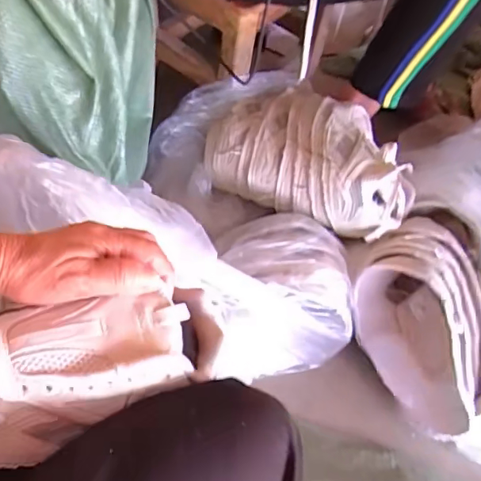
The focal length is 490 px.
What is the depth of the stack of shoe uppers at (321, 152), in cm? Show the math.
Edges: (211, 127), (412, 205)
Actual size ≈ 33.6 cm
Apparent size = sqrt((412 - 211)^2 + (205 - 127)^2) = 216 px
Distance = focal length * actual size / apparent size = 490 * 33.6 / 216 = 76.2 cm
